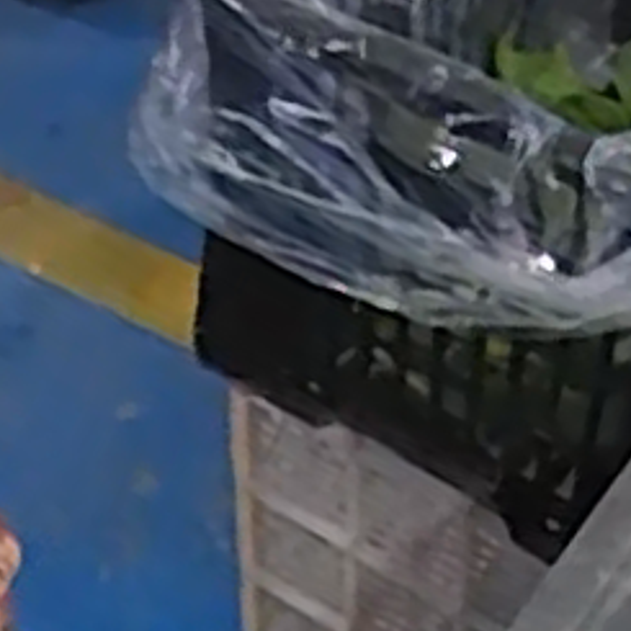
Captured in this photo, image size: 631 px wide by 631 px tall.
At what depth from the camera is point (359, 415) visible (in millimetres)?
976

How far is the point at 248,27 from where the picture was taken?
31.86 inches

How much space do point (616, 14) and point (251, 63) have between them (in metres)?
0.445

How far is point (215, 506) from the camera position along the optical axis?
1.768 meters

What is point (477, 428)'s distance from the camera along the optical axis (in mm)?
933

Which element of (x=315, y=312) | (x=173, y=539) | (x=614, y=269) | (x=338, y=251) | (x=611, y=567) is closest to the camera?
(x=611, y=567)

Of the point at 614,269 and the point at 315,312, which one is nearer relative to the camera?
the point at 614,269

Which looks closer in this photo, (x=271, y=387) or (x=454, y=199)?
(x=454, y=199)

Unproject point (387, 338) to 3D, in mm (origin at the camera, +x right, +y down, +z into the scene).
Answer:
(43, 14, 936)

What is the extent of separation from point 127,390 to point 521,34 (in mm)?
843

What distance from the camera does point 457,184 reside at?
756 millimetres

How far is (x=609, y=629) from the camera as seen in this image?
0.570m

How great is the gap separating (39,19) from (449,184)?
1772mm

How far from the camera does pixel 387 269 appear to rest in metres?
0.769

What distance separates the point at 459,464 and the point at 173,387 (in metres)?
0.891

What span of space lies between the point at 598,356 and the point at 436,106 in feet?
0.768

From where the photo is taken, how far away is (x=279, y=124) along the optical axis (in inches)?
32.35

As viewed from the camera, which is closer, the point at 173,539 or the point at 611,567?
the point at 611,567

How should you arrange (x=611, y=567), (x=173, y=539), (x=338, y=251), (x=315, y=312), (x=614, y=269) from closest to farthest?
(x=611, y=567) < (x=614, y=269) < (x=338, y=251) < (x=315, y=312) < (x=173, y=539)

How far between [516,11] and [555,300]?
0.445m

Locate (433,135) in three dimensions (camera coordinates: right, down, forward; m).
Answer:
(0.058, -0.088, 0.764)

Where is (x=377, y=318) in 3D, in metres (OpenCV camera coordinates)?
(0.037, 0.001, 0.936)

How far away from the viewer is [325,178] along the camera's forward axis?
789 mm
